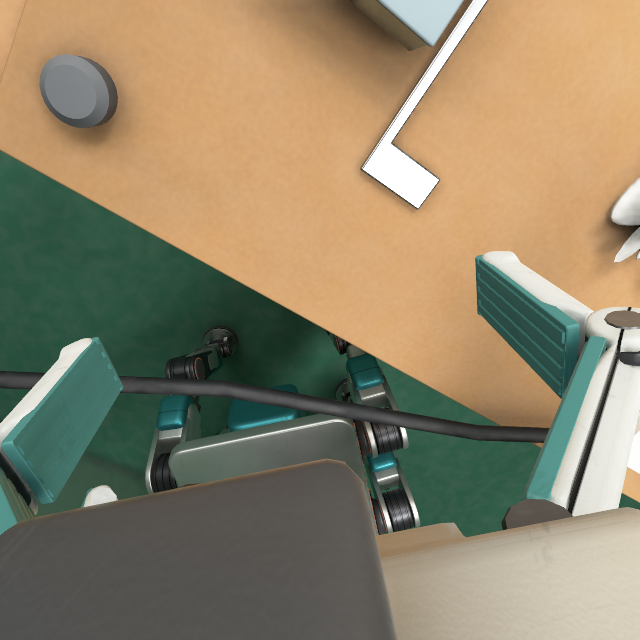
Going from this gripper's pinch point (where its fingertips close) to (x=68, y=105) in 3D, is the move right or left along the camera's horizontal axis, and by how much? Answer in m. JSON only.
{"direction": "left", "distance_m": 0.157}

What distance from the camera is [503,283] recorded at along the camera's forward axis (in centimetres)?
14.5

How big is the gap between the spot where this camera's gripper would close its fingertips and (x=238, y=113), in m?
0.223

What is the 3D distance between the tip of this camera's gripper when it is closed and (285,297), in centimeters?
22.6

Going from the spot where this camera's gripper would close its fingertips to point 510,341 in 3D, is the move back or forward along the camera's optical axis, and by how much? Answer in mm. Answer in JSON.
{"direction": "back", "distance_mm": 25}

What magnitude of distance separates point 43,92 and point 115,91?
0.044 m

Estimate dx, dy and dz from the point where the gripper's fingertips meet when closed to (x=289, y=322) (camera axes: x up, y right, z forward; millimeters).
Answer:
(-6, -73, 1051)

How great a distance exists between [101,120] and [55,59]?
0.041 m

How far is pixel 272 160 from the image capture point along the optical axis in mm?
343

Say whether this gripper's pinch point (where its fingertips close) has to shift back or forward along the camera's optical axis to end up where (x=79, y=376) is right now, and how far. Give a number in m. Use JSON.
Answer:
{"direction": "back", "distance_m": 0.022}

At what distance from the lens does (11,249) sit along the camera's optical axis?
107.6cm

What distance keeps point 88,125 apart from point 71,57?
40 millimetres

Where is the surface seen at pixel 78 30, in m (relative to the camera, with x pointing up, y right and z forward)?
(0.194, -0.162, 0.296)

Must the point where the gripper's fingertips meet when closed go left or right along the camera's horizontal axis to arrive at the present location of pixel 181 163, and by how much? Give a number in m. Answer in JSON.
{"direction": "left", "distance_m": 0.095}

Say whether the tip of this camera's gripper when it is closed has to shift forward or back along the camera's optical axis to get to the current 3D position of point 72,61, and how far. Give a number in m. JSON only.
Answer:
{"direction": "forward", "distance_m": 0.113}

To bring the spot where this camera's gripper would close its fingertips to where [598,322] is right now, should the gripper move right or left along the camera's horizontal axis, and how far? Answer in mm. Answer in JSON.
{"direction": "right", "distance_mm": 80}

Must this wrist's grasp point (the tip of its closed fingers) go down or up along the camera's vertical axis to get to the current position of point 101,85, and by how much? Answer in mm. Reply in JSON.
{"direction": "up", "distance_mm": 157}

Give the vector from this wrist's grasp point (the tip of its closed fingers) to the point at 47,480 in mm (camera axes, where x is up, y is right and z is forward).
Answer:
(-45, -67, -45)

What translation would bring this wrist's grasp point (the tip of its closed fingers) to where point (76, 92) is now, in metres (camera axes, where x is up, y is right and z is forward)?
(0.151, -0.150, 0.119)

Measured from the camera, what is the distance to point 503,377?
0.456m
